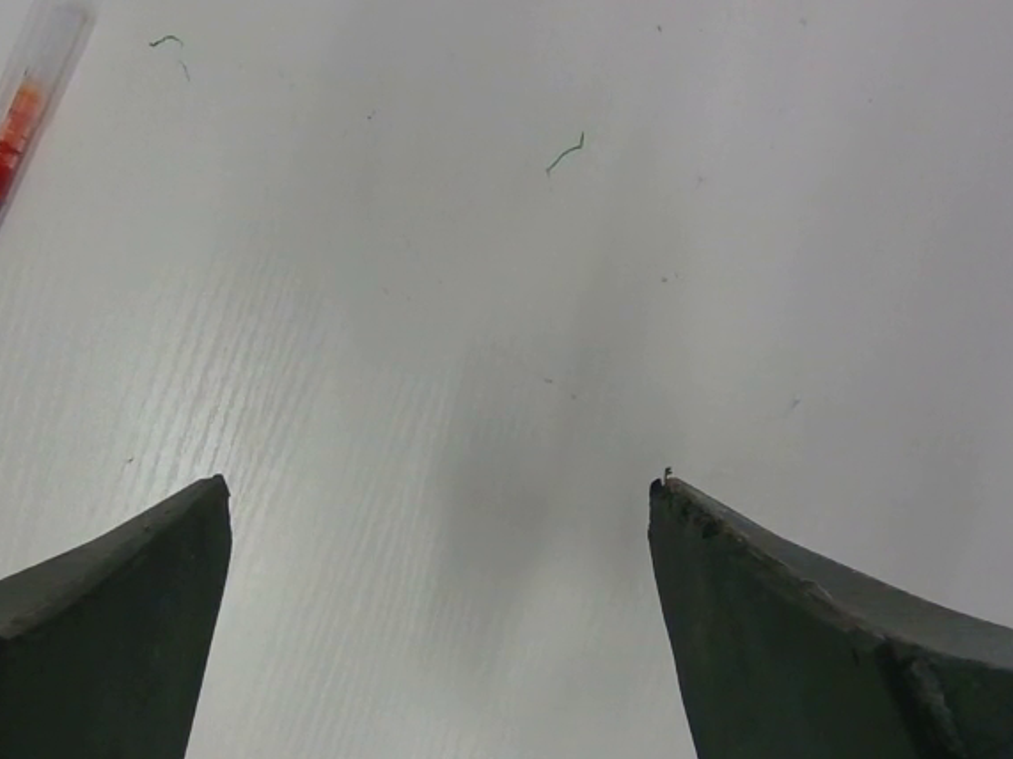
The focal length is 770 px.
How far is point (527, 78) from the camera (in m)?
0.241
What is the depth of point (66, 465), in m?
0.250
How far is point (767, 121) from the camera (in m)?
0.237
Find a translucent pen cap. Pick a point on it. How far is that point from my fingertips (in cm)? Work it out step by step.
Where the fingertips would meet: at (436, 493), depth: about 15.0 cm
Translucent pen cap: at (59, 18), depth: about 24.8 cm
Forward = object depth - fingertip depth = 24.8 - 15.0 = 9.8 cm
Right of the fingertips: about -12.4 cm
Down from the fingertips: about -14.4 cm
Total distance = sqrt(forward^2 + right^2 + down^2) = sqrt(9.8^2 + (-12.4)^2 + (-14.4)^2) = 21.4 cm
